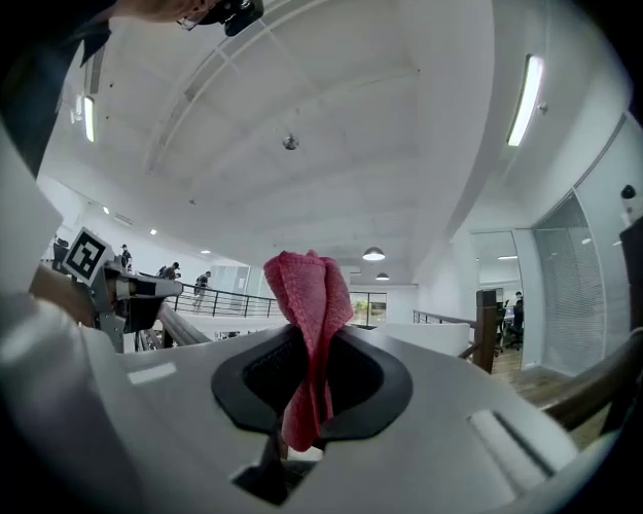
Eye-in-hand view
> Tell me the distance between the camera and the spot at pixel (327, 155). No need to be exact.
About 8 feet.
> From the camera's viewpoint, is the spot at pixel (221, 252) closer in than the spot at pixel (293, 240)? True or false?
True
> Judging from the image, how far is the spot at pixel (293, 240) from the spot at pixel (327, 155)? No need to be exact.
11 feet
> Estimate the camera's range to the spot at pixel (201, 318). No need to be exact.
About 11 feet from the camera.
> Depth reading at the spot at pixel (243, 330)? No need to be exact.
About 14 feet from the camera.
